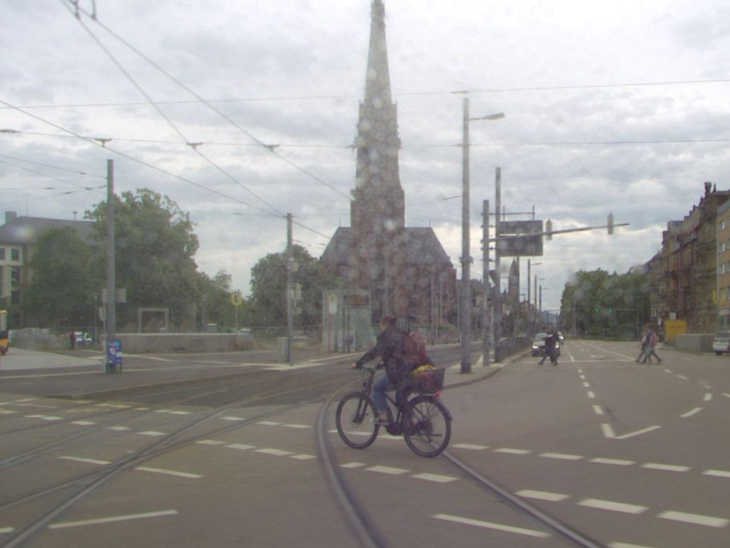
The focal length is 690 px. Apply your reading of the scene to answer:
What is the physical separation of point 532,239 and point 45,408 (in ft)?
69.0

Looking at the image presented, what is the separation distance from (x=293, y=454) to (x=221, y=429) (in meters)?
2.98

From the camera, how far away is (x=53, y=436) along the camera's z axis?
34.7 feet

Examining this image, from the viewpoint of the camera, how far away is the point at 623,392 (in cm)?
1592

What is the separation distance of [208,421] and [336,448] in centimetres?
380

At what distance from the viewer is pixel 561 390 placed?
16701 millimetres

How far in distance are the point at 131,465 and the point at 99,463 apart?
0.36 m

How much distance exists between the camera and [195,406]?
14.6 metres

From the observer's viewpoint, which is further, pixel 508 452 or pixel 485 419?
pixel 485 419

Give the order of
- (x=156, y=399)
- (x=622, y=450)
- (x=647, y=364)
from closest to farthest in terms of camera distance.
(x=622, y=450) < (x=156, y=399) < (x=647, y=364)

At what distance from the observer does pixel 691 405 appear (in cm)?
1288

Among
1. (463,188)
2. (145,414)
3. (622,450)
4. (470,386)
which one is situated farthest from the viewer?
(463,188)

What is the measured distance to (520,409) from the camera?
42.8 ft

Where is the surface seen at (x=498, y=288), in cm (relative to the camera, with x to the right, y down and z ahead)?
(649, 67, 3306)

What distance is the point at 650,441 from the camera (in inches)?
352

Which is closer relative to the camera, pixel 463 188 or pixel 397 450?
pixel 397 450

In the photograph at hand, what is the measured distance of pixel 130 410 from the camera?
1387 cm

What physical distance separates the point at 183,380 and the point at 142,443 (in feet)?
40.3

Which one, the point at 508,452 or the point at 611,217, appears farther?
the point at 611,217

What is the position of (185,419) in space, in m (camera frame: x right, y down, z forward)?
(-3.12, 2.46, 12.47)

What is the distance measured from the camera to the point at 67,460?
855 cm

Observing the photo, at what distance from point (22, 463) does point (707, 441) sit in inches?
335

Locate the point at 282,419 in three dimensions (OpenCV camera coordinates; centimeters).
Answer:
(-142, 245, 1220)
